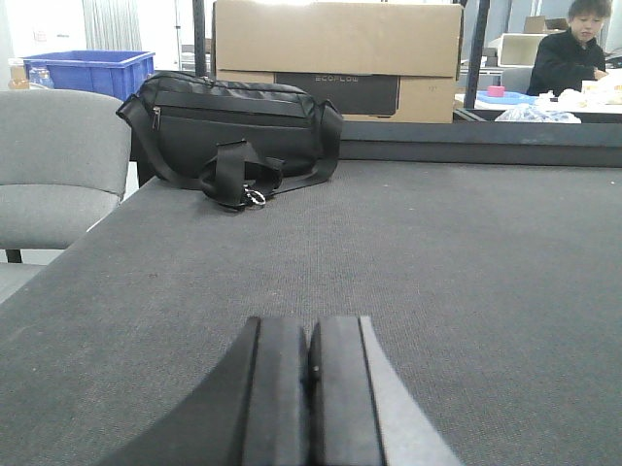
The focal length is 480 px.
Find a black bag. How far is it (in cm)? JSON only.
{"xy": [233, 126], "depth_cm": 76.0}
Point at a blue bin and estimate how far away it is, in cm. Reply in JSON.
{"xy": [89, 70], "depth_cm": 137.0}
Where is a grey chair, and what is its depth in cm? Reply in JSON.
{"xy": [53, 165], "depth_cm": 114.8}
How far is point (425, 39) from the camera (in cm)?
87.0
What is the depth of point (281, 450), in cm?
6.8
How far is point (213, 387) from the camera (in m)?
0.082
